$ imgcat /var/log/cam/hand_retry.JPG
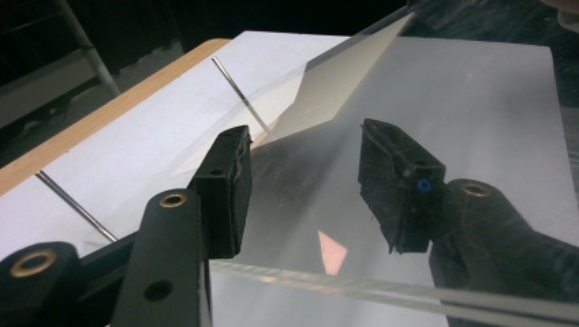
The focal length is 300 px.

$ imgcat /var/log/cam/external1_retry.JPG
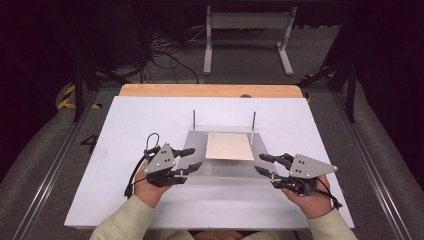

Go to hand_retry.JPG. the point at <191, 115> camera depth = 39.2 cm
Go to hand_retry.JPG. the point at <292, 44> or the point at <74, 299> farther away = The point at <292, 44>
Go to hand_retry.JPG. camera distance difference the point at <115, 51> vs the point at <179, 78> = 156.2 cm
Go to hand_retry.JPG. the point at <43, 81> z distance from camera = 142.8 cm
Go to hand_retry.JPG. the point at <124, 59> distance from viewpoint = 214.5 cm
